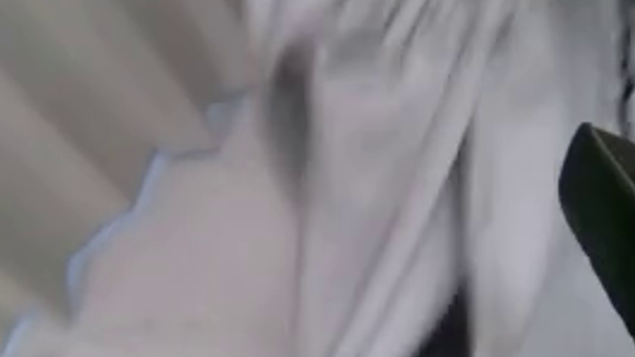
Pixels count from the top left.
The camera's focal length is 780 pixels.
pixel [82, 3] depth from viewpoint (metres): 1.16
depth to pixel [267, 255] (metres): 1.29
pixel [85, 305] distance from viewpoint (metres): 1.35
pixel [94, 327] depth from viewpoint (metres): 1.31
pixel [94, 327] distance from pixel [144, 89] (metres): 0.42
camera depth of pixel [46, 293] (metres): 1.29
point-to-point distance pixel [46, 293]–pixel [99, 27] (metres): 0.46
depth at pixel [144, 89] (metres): 1.32
